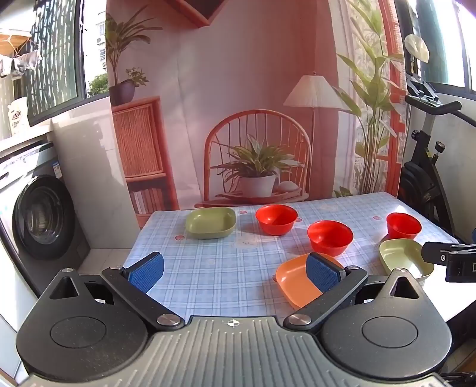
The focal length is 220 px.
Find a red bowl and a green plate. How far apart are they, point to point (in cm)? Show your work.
Red bowl: pixel (329, 237), depth ≈ 55.7 cm
Green plate: pixel (204, 223), depth ≈ 69.8 cm
Offset across the image ≈ 35.2 cm
Depth offset = 69.8 − 55.7 = 14.1 cm
Distance = √(offset across the image² + depth offset²) = √(35.2² + 14.1²) = 37.9 cm
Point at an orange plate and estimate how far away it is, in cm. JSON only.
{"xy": [298, 289], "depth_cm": 42.6}
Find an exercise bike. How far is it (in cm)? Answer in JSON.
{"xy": [420, 190], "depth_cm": 81.8}
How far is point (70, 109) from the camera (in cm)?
103.3
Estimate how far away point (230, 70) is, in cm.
68.4
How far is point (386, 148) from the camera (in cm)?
81.7
